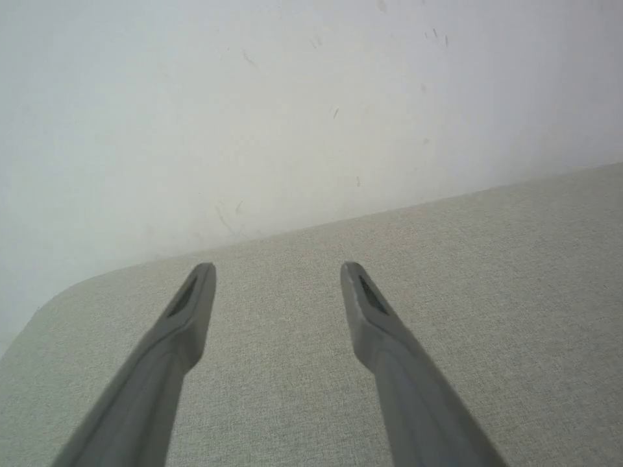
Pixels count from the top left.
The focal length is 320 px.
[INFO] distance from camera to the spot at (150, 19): 40.4 cm
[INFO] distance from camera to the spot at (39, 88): 42.8 cm
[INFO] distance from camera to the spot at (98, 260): 61.7 cm
